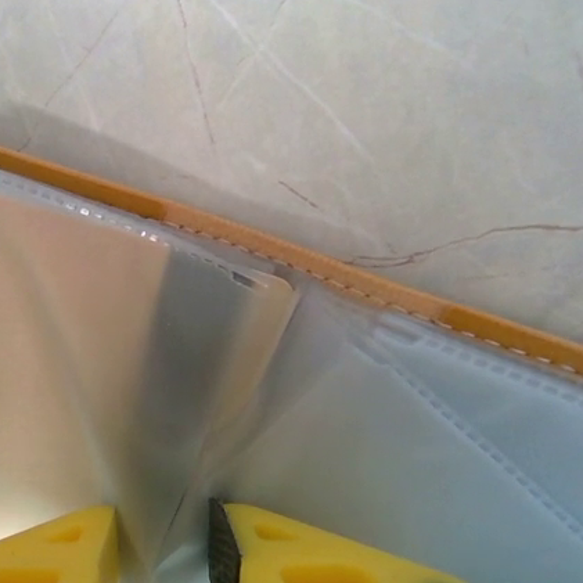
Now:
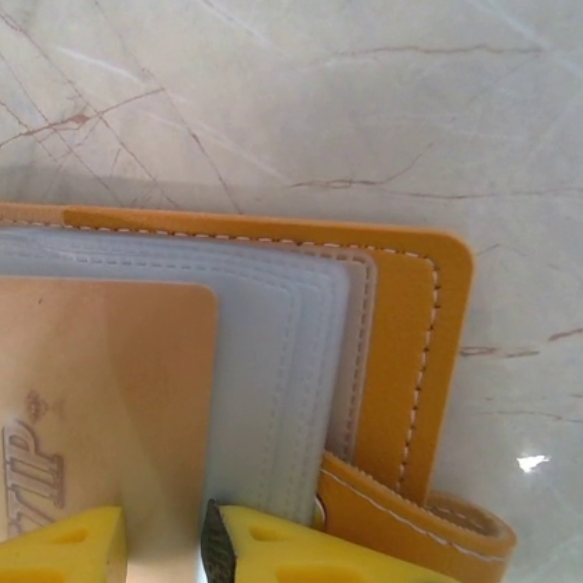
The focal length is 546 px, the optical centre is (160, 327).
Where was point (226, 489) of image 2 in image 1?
moved
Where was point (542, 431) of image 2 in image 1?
out of view
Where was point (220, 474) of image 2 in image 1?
moved
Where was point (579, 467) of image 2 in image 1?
out of view
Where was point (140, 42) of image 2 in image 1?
out of view
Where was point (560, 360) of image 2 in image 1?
out of view
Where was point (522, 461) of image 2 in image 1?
out of view
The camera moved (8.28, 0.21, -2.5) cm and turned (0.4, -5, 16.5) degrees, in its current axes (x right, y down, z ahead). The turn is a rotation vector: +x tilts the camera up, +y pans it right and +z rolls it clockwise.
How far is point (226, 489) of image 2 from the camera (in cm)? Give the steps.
In image 1: it moved, so can't triangulate
Depth ≈ 8.5 cm
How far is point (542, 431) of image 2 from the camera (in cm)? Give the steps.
In image 1: out of view, so can't triangulate
Depth ≈ 7.8 cm
